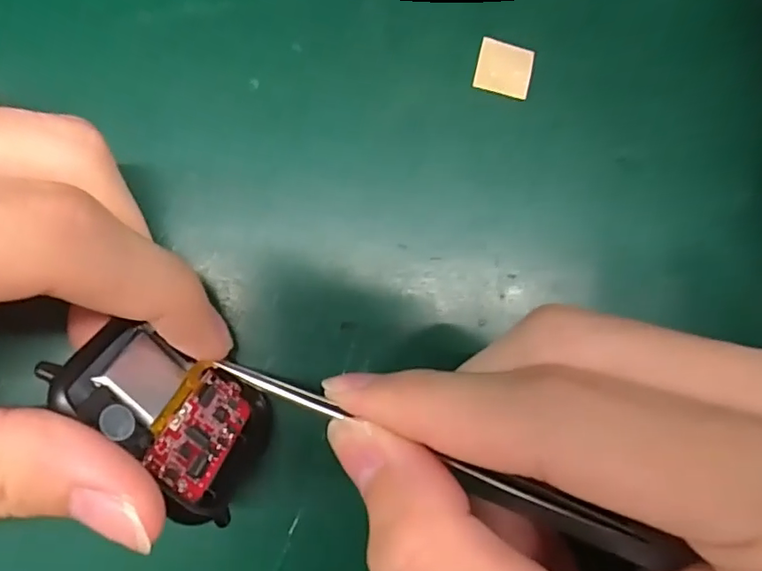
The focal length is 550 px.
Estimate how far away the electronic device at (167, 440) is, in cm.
11.9
